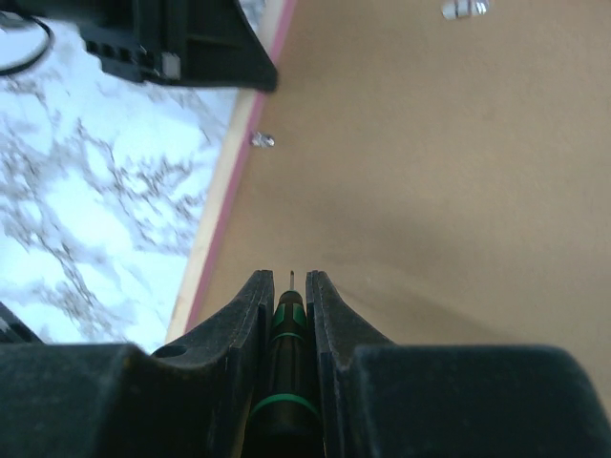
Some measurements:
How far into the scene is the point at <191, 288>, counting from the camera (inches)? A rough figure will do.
12 inches
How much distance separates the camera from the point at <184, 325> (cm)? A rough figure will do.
30 centimeters
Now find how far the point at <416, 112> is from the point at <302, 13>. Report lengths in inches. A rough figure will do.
4 inches
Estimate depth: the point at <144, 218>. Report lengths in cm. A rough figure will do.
31 centimeters
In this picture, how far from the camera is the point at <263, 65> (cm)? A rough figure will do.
23 centimeters
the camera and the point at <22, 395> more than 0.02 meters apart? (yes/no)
yes
